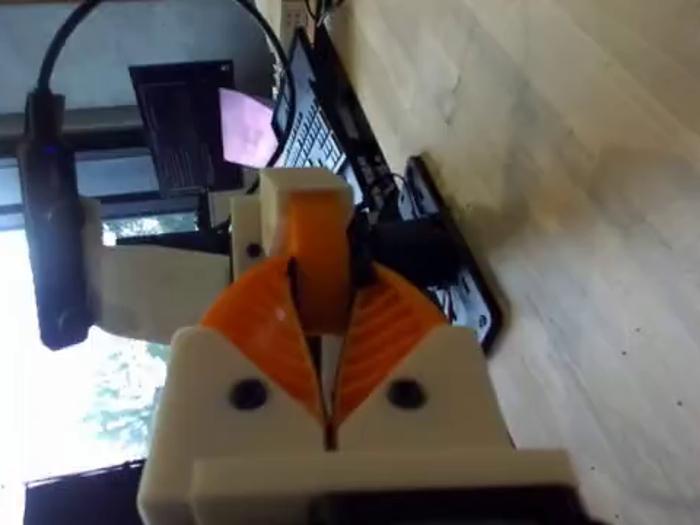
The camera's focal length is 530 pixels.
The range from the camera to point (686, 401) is 0.271 meters.
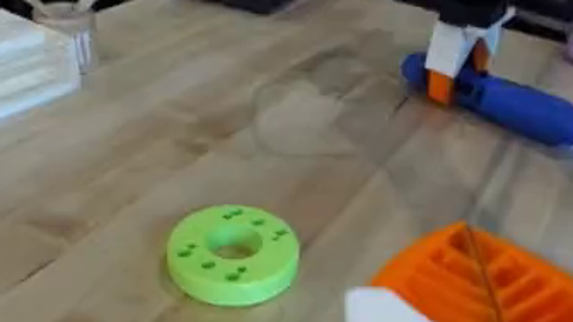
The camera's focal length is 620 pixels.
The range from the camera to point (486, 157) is 0.594 meters.
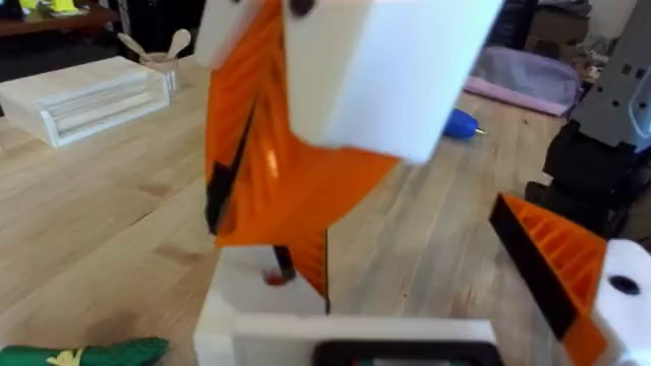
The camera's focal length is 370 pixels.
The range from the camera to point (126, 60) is 0.620 meters.
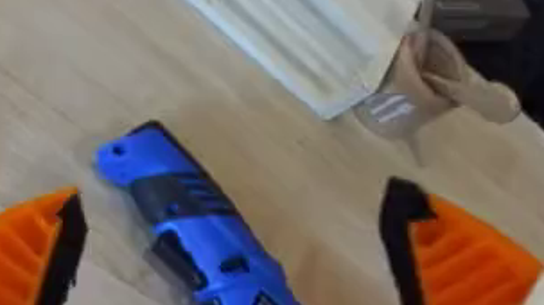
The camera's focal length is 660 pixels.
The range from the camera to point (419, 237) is 0.158 meters.
